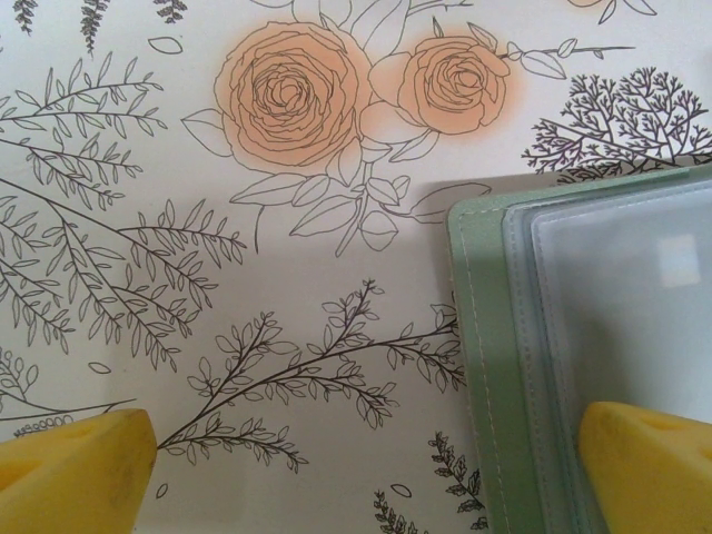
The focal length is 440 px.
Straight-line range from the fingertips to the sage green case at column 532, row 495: 40 mm.
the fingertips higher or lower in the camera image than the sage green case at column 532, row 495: Higher.
